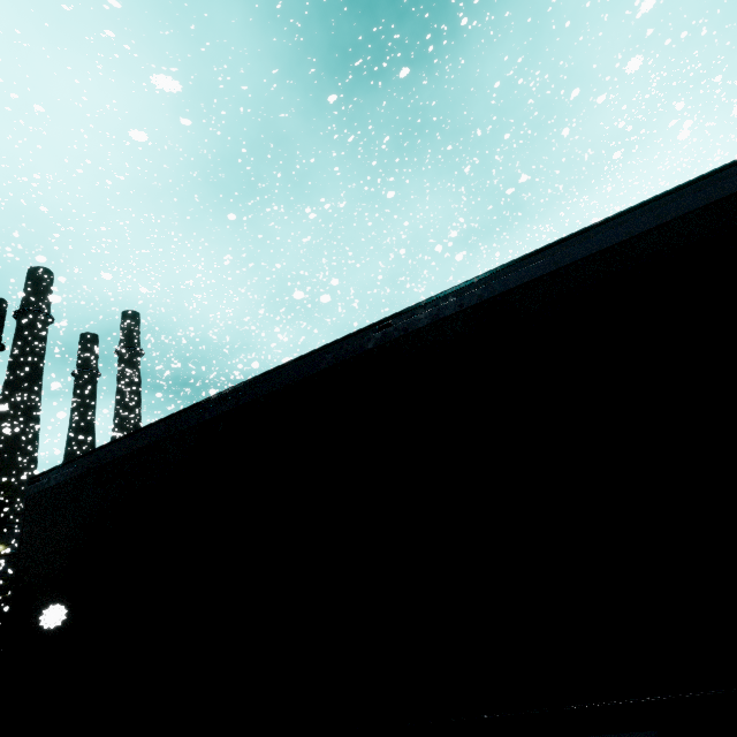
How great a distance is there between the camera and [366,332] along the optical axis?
331 centimetres

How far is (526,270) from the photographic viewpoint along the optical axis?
111 inches

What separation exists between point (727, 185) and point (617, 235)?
0.68m

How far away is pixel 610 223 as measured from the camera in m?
2.73

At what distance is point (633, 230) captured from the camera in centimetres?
261

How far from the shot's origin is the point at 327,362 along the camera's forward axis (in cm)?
332

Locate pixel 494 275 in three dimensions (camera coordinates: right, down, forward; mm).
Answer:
(1019, -749, 2979)

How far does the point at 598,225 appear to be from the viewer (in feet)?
9.02

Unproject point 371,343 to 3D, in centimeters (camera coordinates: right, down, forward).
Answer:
(2, -21, 319)

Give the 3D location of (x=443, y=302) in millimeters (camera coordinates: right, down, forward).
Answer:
(632, -555, 3090)

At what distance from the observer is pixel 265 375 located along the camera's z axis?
11.9ft

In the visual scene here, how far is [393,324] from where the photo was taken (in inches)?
127

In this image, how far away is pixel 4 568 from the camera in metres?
40.9

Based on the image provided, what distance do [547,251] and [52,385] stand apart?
953cm
